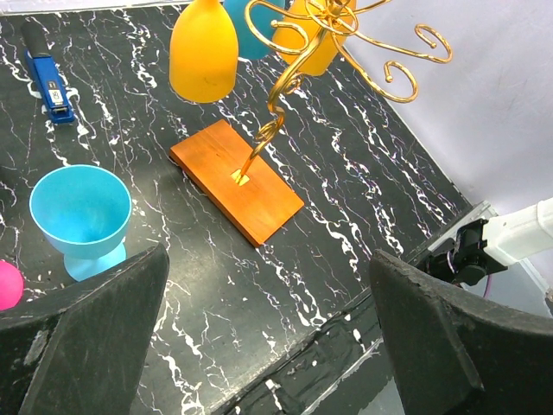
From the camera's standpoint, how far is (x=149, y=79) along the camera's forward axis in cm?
60.8

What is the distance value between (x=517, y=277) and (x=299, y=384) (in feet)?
1.908

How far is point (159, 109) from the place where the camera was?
1.927 feet

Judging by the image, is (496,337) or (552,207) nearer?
(496,337)

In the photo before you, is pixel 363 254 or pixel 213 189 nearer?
pixel 213 189

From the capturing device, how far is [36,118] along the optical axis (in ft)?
1.637

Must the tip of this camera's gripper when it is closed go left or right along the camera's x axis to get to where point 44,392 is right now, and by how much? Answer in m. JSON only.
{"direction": "left", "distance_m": 0.046}

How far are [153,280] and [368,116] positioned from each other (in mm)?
758

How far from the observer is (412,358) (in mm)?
101

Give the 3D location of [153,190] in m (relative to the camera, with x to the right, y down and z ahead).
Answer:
(-0.179, -0.029, 0.518)

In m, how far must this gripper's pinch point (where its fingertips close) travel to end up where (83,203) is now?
0.295

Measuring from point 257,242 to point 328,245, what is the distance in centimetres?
14.1

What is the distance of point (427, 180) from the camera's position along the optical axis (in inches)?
30.38

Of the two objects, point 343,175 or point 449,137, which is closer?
point 343,175

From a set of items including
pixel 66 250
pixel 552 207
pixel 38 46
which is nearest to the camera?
pixel 66 250

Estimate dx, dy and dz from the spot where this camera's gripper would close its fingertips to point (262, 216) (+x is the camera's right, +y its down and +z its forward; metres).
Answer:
(-0.011, -0.008, 0.396)

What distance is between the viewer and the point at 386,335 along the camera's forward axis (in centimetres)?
12.4

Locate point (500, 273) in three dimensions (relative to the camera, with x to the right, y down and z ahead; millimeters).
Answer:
(501, 139, 728)

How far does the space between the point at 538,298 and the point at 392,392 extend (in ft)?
1.532

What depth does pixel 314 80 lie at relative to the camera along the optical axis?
30.56 inches

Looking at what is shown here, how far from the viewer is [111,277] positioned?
0.103m

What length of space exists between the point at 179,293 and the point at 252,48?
340 mm

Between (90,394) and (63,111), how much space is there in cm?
53.0

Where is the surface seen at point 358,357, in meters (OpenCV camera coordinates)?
(0.137, 0.230, 0.523)

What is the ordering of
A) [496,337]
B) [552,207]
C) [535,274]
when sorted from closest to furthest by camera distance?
[496,337] → [552,207] → [535,274]

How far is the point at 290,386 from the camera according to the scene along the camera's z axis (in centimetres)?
47.1

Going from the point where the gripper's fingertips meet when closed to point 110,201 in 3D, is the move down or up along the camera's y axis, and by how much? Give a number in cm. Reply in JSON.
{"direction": "up", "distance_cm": 2.8}
